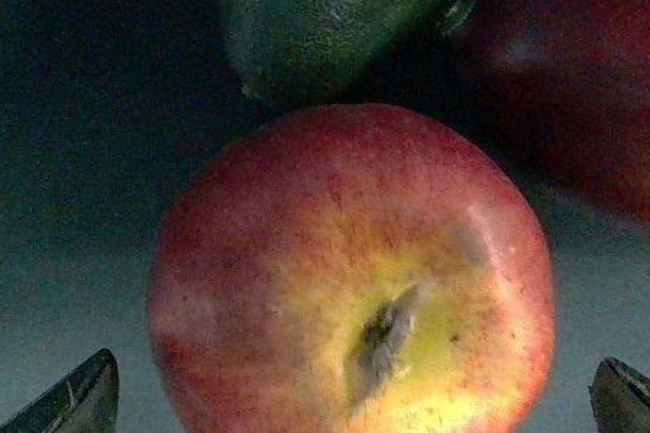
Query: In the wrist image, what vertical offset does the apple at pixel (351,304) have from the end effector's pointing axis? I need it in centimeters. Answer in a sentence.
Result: The gripper-frame vertical offset from the gripper line to the apple at pixel (351,304) comes out to 2.2 cm up.
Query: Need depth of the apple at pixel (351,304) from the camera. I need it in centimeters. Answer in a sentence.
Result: The apple at pixel (351,304) sits 8.1 cm from the camera.
